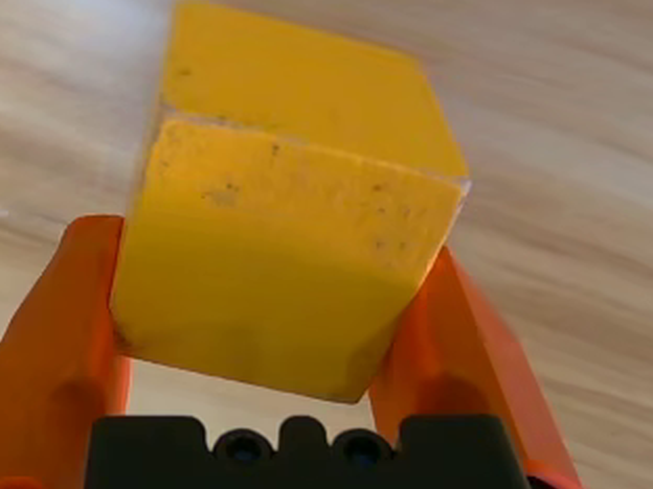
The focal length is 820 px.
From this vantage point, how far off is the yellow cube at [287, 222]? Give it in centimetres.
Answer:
11.0 centimetres from the camera.
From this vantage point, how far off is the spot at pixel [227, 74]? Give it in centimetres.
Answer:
11.1 centimetres from the camera.
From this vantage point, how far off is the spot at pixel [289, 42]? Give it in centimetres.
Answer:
12.6 centimetres from the camera.
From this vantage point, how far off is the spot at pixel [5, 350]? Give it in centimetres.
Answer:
10.5 centimetres from the camera.
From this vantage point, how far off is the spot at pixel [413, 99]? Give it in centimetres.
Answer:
12.4 centimetres from the camera.
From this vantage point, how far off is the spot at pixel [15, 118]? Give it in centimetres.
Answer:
17.7 centimetres from the camera.
